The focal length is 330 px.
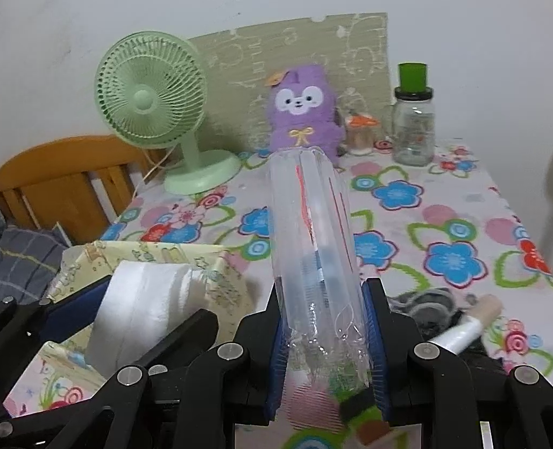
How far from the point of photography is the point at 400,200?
0.489 m

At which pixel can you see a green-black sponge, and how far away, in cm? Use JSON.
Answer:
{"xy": [362, 414], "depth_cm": 22.4}

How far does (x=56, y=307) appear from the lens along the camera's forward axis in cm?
13.6

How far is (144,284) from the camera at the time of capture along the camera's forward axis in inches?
5.52

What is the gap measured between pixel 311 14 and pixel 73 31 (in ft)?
2.032

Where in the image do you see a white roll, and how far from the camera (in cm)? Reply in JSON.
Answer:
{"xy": [464, 326], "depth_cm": 23.6}

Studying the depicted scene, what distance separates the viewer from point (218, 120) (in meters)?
0.739

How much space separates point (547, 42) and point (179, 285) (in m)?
0.836

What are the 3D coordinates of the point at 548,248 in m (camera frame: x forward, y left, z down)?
(0.780, -0.842, 0.091)

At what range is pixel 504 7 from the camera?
457mm

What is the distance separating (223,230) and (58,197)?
772 mm

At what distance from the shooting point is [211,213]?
1.852ft

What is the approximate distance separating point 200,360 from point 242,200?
50.6cm

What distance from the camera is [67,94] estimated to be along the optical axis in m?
0.744

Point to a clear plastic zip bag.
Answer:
[313,213]

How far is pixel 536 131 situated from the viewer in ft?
1.960

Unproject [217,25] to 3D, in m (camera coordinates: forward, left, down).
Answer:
(0.608, 0.141, -0.417)

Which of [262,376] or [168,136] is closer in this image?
[262,376]

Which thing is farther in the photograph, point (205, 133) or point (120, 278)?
point (205, 133)

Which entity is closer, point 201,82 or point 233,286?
point 233,286
